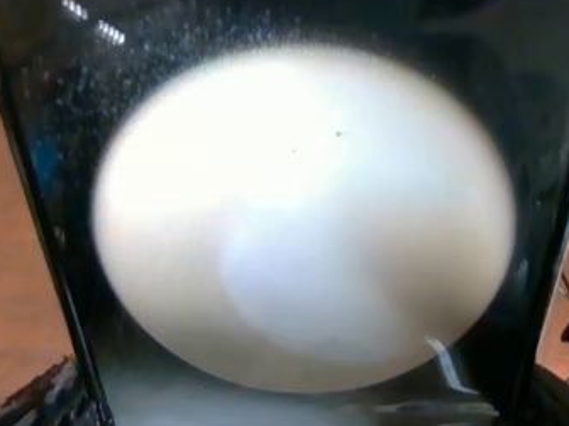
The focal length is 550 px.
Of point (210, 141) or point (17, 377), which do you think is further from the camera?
point (17, 377)

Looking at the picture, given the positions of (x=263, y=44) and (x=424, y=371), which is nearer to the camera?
(x=263, y=44)

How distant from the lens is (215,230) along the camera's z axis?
0.257 feet

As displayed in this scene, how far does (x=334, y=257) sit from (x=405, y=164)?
0.017 m

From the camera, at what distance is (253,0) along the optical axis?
0.065 meters

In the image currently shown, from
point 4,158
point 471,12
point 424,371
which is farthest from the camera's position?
point 4,158

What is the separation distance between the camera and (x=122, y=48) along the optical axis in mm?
68

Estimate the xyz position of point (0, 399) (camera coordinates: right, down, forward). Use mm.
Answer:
(-191, 126, 384)

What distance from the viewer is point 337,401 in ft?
0.302

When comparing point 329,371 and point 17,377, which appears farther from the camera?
point 17,377

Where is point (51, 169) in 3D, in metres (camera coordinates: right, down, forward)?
(-0.031, -0.006, 0.074)

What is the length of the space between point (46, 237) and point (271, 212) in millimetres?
32

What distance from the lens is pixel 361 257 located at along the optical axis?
3.14 inches

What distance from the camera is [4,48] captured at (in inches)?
2.69

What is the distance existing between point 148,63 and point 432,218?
0.141 ft

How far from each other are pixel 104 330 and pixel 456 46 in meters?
0.065

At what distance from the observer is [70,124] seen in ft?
0.235

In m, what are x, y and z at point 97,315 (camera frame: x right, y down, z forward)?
(-0.028, 0.015, 0.084)

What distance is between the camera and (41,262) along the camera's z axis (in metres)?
0.389

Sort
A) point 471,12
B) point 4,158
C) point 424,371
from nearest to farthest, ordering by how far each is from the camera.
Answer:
1. point 471,12
2. point 424,371
3. point 4,158

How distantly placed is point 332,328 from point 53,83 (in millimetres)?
52

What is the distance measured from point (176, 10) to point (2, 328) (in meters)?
0.376

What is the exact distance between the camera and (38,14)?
0.066 metres
